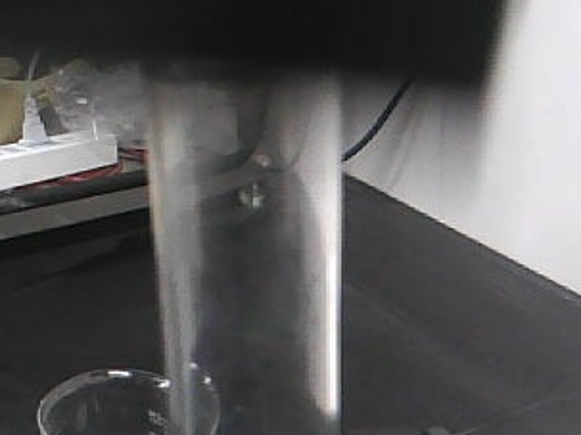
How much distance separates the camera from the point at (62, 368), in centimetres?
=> Around 73 cm.
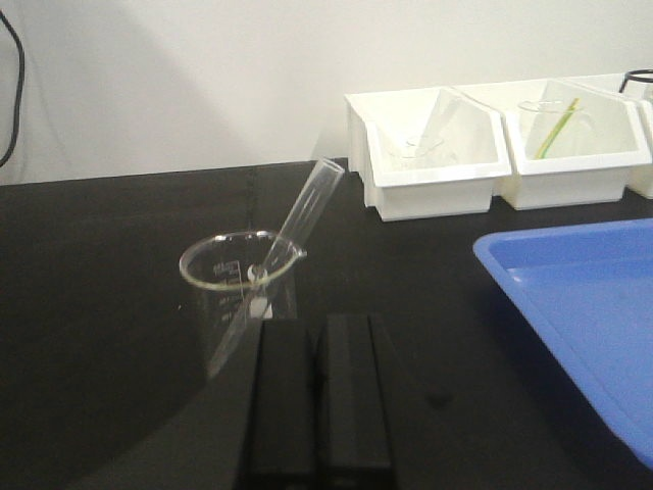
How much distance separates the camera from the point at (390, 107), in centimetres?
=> Around 74 cm.
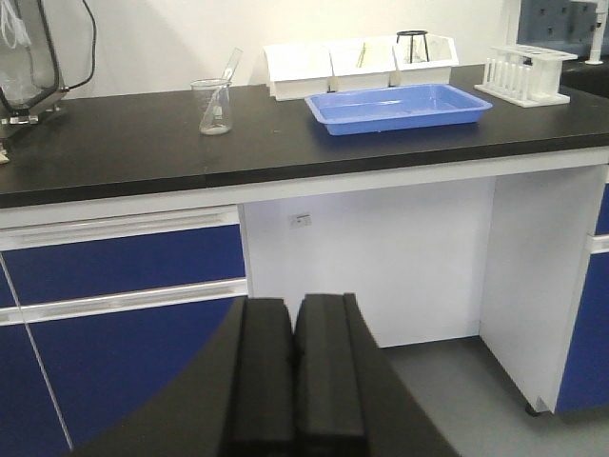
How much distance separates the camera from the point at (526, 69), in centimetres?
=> Around 98 cm.
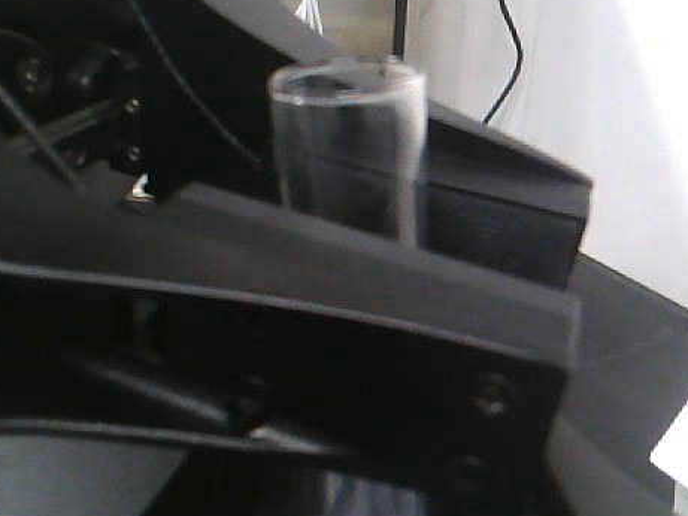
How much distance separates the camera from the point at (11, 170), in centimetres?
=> Around 8 cm.
